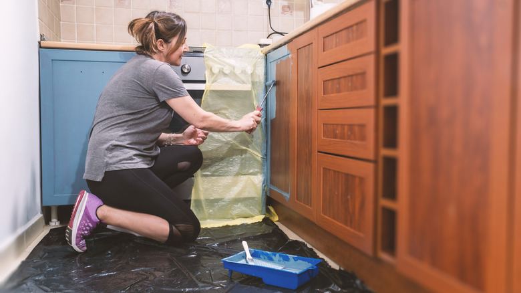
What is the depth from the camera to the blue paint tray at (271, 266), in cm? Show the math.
Opposite edges: (221, 259), (318, 274)
Physical span parallel to the image plane ≈ 32.2 cm
Span in pixels = √((318 - 221)² + (274 - 259)²) = 98 px
Focal length ≈ 390 px
Depth = focal length · physical span / span in pixels = 390 · 32.2 / 98 = 128.1 cm
